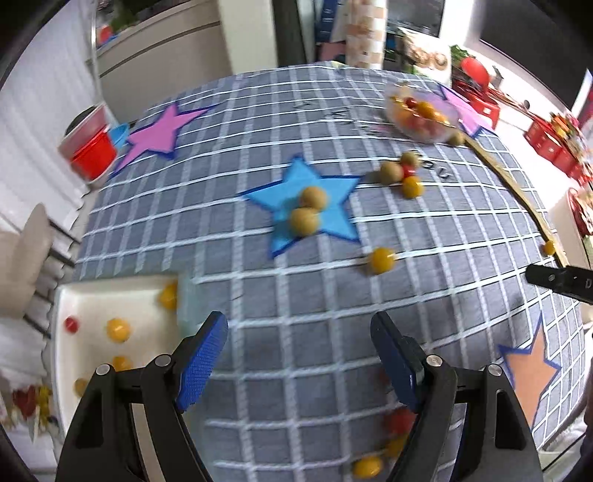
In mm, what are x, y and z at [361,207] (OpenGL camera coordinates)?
(62, 46, -219)

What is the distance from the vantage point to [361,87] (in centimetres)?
34.4

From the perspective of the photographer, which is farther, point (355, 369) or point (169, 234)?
point (169, 234)

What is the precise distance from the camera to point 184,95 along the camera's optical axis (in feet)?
1.219

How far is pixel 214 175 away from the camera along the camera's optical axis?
0.822ft

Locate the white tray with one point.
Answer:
(85, 297)

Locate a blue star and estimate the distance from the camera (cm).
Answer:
(289, 226), 21.3 cm

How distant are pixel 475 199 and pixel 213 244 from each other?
1.027ft

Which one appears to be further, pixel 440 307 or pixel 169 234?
pixel 169 234

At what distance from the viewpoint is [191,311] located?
16.3cm

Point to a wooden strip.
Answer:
(523,197)

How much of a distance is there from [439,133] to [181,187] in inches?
13.46

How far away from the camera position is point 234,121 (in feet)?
0.995

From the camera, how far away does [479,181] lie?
0.761ft

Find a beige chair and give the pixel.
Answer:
[22, 260]

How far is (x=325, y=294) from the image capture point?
0.184 meters

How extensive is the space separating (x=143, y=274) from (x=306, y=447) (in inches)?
7.77

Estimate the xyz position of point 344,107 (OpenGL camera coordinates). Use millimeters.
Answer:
(70, 227, -299)

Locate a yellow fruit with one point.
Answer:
(549, 247)

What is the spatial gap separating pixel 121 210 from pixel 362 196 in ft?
1.023

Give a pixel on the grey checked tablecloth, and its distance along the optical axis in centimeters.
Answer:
[297,111], 30.3 centimeters

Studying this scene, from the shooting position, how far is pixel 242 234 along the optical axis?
0.697 feet

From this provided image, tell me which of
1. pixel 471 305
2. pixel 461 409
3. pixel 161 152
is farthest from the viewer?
pixel 161 152
